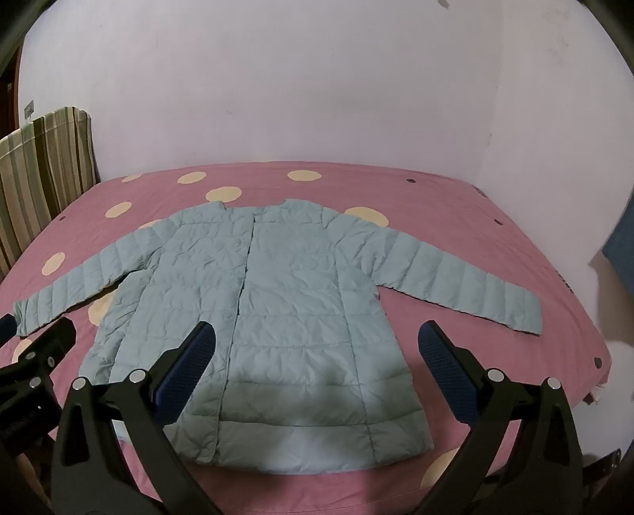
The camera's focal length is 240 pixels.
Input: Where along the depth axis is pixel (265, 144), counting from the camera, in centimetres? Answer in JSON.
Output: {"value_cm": 83.3}
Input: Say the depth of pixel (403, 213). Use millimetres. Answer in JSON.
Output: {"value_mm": 613}
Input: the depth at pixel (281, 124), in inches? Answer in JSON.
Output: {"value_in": 31.1}
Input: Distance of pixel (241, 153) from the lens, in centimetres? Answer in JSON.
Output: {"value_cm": 84.6}
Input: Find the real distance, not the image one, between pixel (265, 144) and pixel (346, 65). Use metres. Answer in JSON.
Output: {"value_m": 0.423}
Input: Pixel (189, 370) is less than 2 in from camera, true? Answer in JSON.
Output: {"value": false}
